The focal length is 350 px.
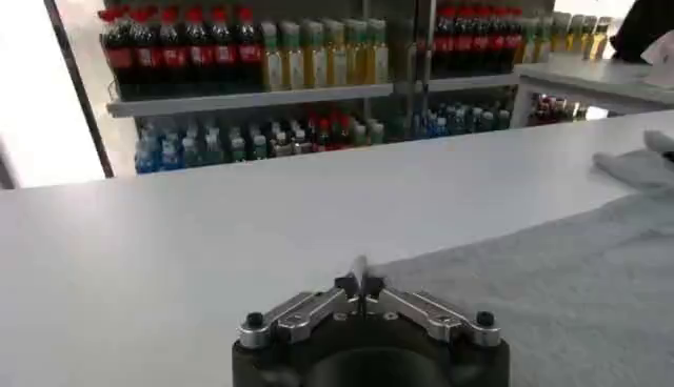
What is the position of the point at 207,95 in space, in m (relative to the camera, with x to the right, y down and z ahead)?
(-0.394, -0.312, 1.048)

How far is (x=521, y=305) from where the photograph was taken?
0.209m

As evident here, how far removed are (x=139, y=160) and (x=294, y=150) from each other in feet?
1.609

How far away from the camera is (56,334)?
191 mm

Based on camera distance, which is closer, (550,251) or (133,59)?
(550,251)

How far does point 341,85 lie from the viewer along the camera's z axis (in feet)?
3.846

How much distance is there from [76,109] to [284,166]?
1612 millimetres

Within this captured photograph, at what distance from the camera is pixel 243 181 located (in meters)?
0.359

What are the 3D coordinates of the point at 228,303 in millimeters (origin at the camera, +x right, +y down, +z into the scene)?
(-67, 64, 212)

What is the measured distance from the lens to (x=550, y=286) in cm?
22.4

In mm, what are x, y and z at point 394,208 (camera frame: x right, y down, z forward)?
(50, 10, 313)

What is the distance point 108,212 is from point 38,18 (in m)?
1.600

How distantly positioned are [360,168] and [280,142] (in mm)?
843

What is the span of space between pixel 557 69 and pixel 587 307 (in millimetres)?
1083

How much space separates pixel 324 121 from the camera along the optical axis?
1.225 m

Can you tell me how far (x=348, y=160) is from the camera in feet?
1.344

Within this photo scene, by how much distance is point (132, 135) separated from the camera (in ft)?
4.279

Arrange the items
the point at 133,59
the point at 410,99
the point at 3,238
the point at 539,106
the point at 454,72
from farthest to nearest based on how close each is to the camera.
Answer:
1. the point at 539,106
2. the point at 454,72
3. the point at 410,99
4. the point at 133,59
5. the point at 3,238

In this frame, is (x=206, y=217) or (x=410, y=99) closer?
(x=206, y=217)

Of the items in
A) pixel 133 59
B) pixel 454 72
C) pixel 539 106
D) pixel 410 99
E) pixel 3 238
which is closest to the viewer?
pixel 3 238

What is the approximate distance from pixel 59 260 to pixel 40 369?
102 mm

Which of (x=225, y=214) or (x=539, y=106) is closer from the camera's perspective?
(x=225, y=214)

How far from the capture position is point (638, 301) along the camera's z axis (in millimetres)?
211
